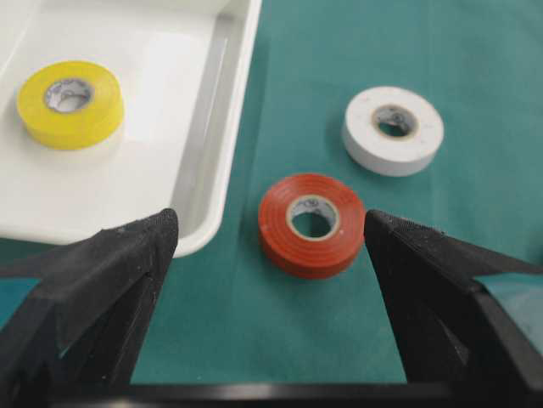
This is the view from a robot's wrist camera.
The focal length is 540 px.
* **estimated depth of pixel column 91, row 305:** 4.0 inches.
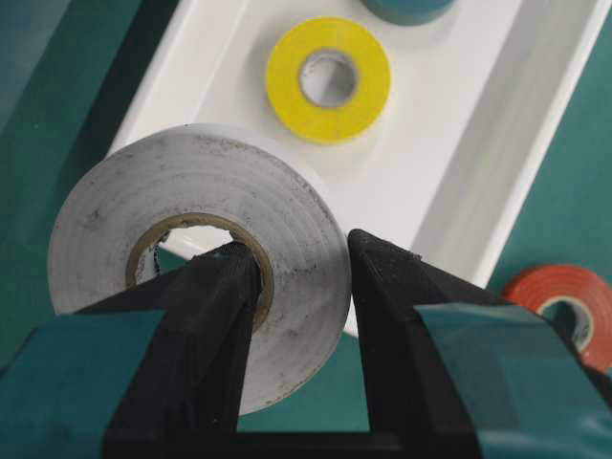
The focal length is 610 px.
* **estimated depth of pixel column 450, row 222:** 14.8 inches.
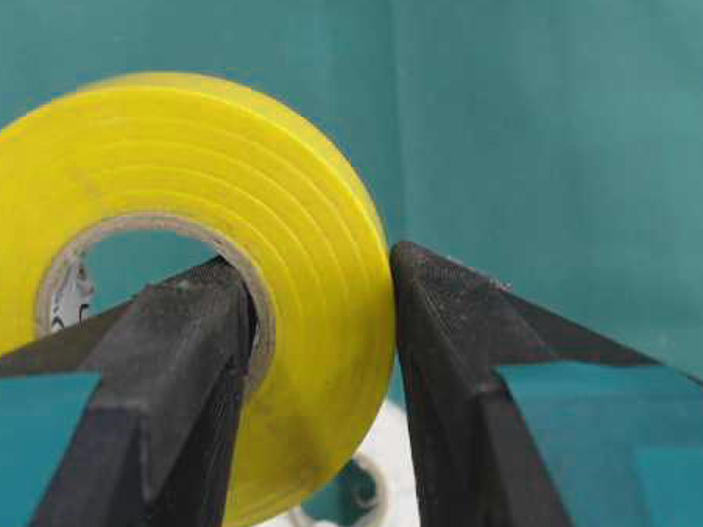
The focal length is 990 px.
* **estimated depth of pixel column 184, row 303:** 4.9 inches.
